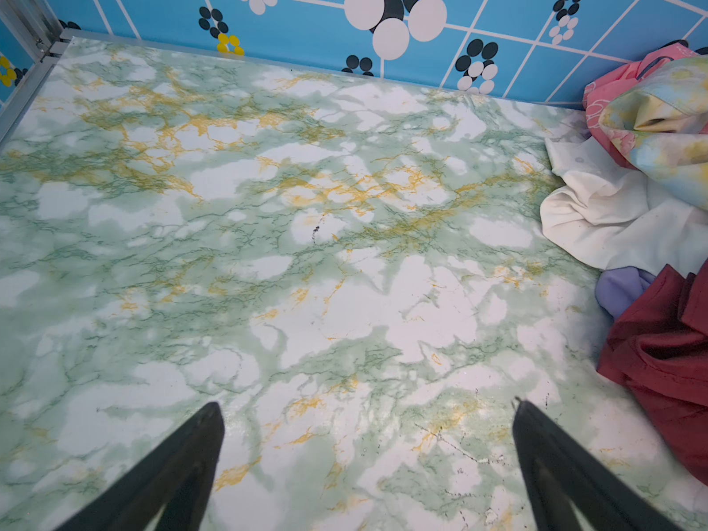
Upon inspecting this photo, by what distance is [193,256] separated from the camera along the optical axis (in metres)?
0.298

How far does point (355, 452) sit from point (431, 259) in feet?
0.642

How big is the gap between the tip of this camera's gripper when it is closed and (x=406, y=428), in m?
0.202

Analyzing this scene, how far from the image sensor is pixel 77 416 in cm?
24.0

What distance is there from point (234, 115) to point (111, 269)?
214 millimetres

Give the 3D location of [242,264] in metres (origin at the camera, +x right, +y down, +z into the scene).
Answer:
(-0.111, -0.002, 0.303)

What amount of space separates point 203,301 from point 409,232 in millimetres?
228

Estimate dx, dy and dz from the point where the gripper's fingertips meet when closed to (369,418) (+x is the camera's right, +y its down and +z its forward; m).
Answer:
(0.012, 0.081, 0.174)

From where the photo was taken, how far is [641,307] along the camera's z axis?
0.903ft

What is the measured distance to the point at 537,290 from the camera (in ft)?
1.137

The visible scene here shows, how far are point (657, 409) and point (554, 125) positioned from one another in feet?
1.306

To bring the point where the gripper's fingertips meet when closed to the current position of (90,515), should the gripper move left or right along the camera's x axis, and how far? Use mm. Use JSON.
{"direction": "left", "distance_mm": 53}

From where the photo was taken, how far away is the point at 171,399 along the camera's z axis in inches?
9.97

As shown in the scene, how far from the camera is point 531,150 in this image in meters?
0.439

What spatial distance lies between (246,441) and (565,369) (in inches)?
12.54

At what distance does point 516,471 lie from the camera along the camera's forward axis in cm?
27.1

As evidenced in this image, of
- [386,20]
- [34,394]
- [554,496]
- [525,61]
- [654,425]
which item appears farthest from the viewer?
[525,61]

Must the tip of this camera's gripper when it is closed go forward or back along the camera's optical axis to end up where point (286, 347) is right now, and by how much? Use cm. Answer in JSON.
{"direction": "forward", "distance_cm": 18.5}

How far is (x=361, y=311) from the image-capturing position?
305mm

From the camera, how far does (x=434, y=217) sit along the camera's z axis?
14.32 inches

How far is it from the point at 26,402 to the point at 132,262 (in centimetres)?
11.6

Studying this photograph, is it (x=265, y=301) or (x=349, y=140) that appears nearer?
(x=265, y=301)

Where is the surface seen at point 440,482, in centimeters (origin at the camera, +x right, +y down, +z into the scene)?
(7.4, 17.2, 26.0)

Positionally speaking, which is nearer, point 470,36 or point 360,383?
point 360,383

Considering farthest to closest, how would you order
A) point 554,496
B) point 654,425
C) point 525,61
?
point 525,61, point 654,425, point 554,496

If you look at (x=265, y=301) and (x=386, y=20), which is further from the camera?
(x=386, y=20)

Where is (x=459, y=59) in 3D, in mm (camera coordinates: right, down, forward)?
(169, -310, 455)
